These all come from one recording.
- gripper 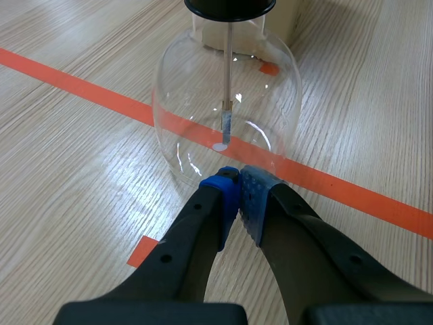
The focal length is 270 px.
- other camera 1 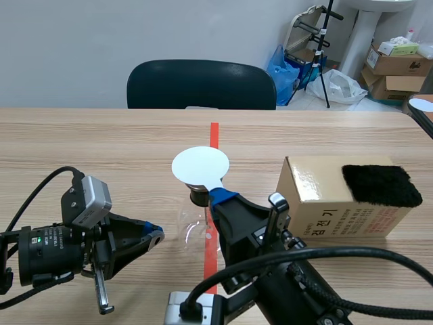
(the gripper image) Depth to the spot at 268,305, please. 15.0 centimeters
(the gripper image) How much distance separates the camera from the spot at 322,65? 27.3 centimeters
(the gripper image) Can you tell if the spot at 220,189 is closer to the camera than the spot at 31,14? Yes
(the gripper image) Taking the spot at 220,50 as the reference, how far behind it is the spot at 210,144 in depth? 9.4 centimeters
